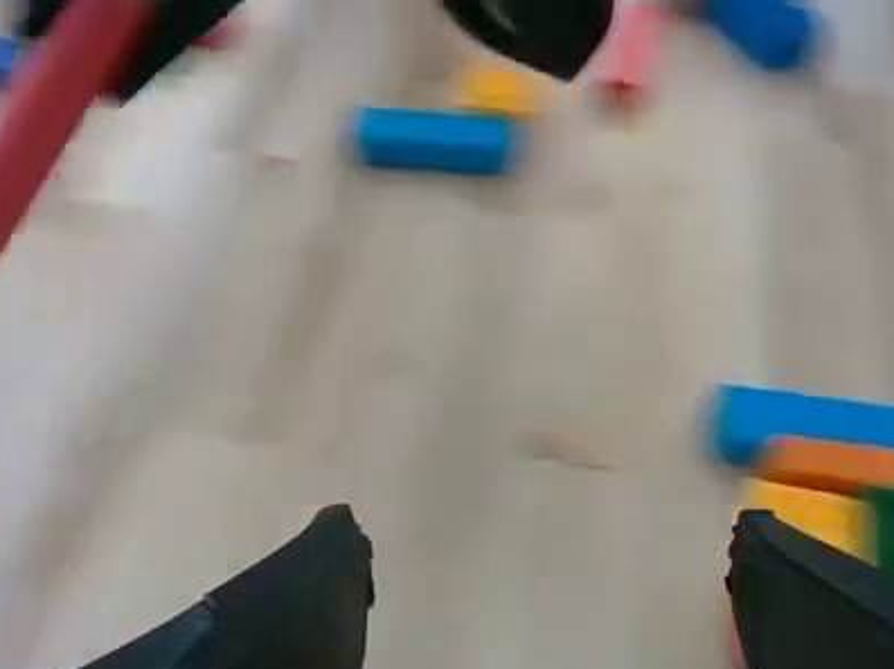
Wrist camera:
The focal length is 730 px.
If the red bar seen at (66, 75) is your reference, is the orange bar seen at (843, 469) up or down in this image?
down
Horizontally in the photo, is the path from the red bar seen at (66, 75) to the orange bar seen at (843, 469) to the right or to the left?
right
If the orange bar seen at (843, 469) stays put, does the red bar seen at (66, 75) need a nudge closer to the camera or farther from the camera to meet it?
farther
